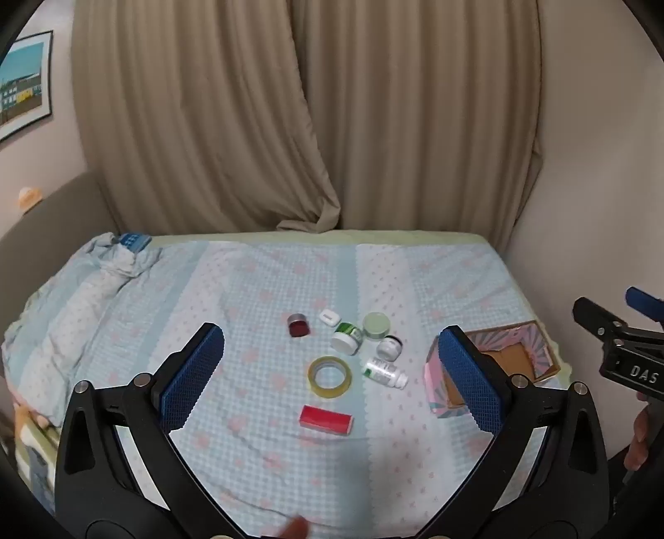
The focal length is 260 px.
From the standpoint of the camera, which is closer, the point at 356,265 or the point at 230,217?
the point at 356,265

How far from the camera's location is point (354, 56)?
0.66 metres

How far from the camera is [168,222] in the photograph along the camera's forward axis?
3.597ft

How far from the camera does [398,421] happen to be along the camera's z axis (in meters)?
0.47

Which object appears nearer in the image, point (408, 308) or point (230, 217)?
point (408, 308)

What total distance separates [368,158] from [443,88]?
410 mm

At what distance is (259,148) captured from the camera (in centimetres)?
86.3

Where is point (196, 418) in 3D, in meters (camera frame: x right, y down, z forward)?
(-0.324, 0.377, 0.466)

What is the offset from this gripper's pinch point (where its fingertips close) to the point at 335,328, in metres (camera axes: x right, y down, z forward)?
(0.011, 0.152, 0.561)

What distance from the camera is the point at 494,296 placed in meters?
0.72

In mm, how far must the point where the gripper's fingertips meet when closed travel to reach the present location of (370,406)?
486

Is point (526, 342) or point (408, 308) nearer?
point (526, 342)

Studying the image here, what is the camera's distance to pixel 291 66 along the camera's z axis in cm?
63.1

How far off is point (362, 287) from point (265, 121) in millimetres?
654

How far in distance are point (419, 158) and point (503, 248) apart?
2.009 ft

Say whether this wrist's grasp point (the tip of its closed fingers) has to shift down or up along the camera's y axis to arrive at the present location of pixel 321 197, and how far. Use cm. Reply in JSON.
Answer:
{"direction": "up", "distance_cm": 27.7}

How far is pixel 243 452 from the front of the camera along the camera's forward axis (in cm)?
41.4

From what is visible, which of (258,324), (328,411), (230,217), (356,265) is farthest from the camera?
(230,217)

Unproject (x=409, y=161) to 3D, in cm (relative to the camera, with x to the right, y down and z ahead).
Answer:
(30.3, -38.5, 90.2)

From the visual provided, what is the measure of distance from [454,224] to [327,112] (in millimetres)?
742

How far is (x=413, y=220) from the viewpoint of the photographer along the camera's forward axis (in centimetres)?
106.6

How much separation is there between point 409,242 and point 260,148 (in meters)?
0.68

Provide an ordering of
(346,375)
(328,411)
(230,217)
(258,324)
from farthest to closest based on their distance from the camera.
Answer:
(230,217) → (258,324) → (346,375) → (328,411)

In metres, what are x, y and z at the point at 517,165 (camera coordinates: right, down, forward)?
(0.789, -0.407, 0.814)

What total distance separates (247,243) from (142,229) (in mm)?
732

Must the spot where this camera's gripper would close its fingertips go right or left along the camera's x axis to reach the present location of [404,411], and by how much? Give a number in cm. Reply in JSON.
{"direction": "right", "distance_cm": 16.5}

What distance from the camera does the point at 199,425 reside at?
1.483 feet
